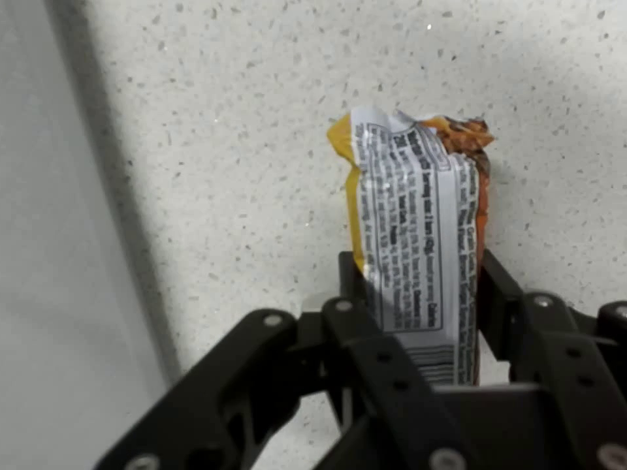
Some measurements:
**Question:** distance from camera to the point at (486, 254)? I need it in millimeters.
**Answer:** 159 mm.

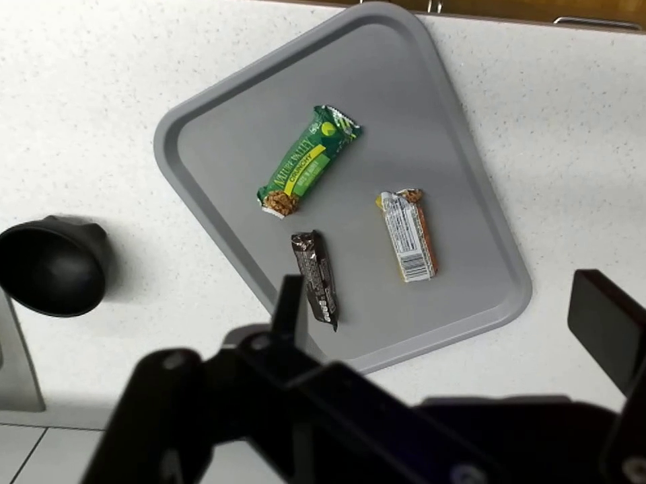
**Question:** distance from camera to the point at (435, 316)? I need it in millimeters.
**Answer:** 623 mm.

